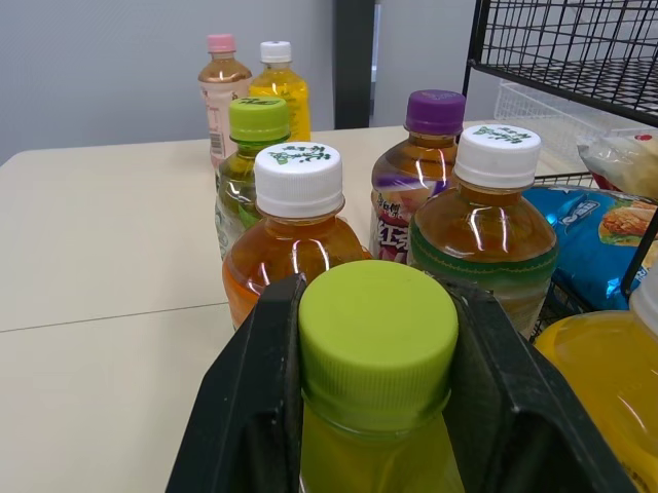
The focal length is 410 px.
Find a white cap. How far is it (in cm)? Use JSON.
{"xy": [298, 174], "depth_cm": 12.7}
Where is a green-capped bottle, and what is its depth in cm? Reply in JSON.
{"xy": [259, 120], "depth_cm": 19.2}
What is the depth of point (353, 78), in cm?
76.4
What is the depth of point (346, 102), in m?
0.785
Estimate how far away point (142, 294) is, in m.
0.318
